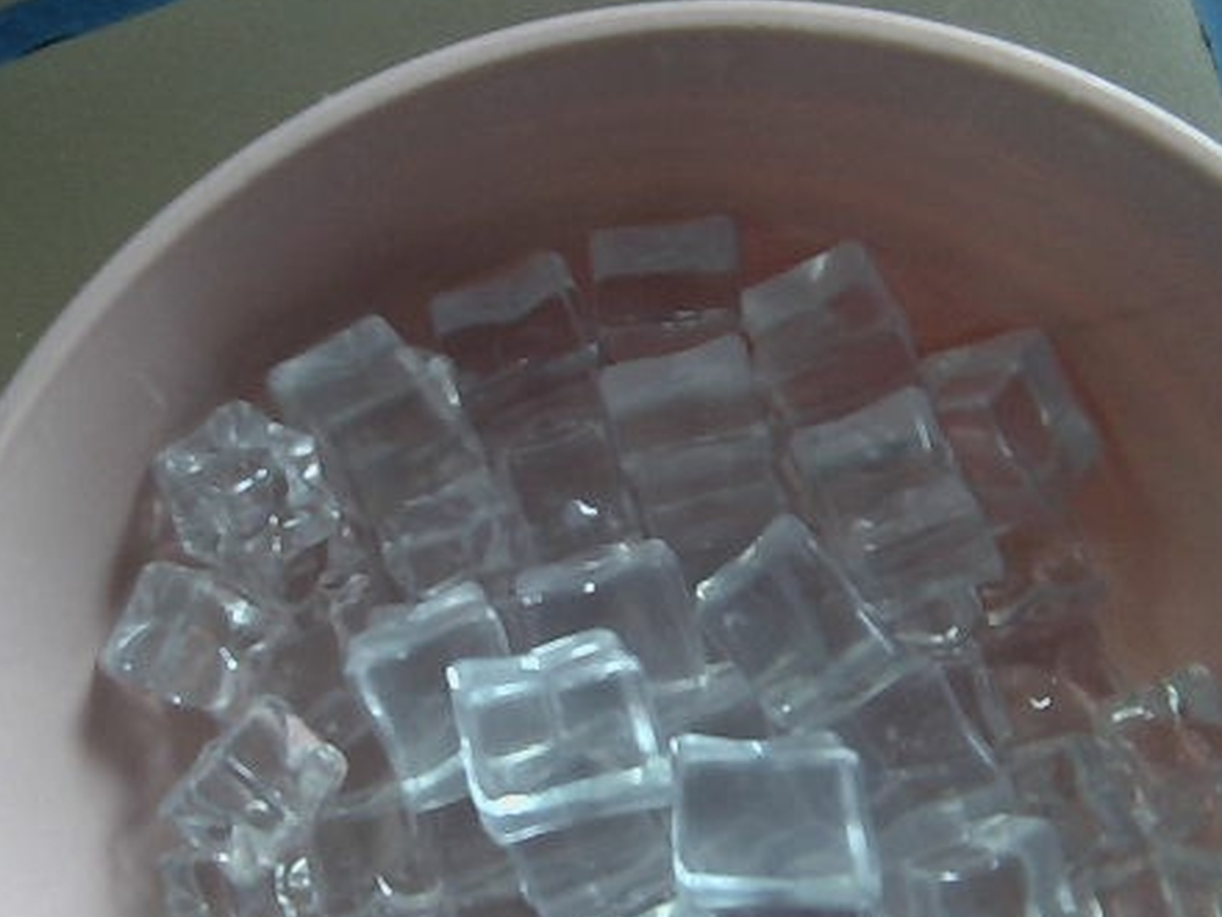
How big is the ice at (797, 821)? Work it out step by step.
Physical size: about 2.7 cm
Edges: (676, 821), (865, 821)
Size in pixels = 865 - 676 = 189 px
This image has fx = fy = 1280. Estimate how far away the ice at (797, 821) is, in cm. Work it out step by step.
Distance from the camera = focal length * physical size / size in pixels = 1280 * 2.7 / 189 = 18.3 cm
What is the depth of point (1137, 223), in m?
0.160
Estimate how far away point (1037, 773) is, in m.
0.193
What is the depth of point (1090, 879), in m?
0.191
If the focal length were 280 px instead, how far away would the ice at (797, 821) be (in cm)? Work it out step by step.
Distance from the camera = focal length * physical size / size in pixels = 280 * 2.7 / 189 = 4.0 cm
